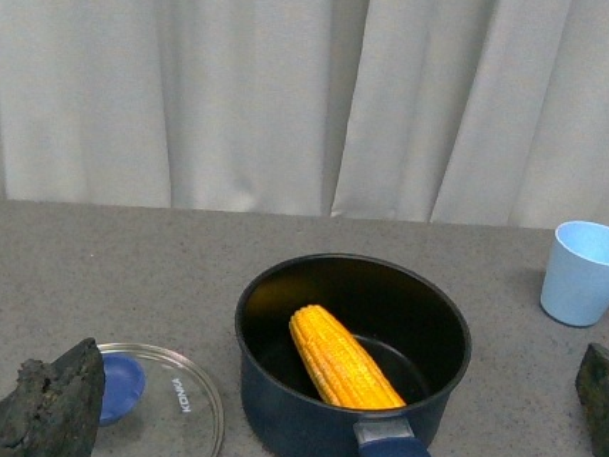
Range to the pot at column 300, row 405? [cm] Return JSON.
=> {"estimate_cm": 34.8}
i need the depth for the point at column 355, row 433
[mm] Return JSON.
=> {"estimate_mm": 337}
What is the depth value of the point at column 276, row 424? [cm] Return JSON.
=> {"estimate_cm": 37.8}
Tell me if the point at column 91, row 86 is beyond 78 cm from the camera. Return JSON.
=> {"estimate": false}
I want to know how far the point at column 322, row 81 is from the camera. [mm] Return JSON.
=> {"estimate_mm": 618}
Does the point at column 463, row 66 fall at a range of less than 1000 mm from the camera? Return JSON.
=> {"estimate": true}
